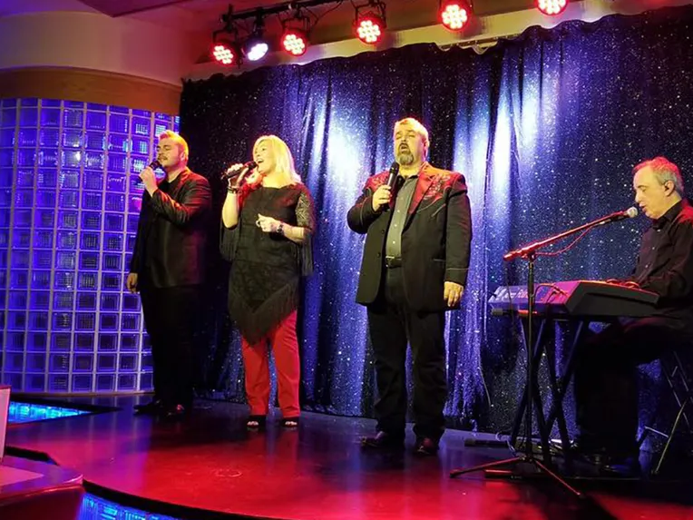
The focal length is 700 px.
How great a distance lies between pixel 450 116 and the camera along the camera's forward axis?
4.52 meters

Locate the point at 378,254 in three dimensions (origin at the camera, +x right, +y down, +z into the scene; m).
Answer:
(0.16, -0.03, 3.49)

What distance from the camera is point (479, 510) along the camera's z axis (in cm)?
243

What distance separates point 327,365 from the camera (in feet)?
15.6

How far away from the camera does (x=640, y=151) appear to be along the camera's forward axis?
3.93 metres

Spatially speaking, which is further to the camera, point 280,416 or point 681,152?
point 280,416

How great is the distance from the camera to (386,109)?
15.6ft

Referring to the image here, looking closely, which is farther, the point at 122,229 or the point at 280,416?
the point at 122,229

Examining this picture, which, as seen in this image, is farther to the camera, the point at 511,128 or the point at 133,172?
the point at 133,172

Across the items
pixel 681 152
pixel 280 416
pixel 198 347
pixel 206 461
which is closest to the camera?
pixel 206 461

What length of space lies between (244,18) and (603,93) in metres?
2.74

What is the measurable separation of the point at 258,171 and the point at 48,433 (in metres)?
1.83

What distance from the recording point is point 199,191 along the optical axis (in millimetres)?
4338

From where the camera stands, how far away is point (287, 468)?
3.01 meters

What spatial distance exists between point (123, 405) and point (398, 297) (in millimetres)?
2410

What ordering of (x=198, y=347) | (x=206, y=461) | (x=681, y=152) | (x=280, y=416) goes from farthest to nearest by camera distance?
(x=198, y=347) → (x=280, y=416) → (x=681, y=152) → (x=206, y=461)

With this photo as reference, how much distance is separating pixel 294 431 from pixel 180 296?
1.09m

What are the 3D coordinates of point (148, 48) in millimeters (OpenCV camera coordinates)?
(-1590, -1696, 5628)

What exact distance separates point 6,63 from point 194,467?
4.10 meters

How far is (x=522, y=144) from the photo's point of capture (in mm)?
4278

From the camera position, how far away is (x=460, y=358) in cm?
430

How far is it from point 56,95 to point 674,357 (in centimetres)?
471

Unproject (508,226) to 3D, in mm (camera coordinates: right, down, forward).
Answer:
(989, -205, 4240)
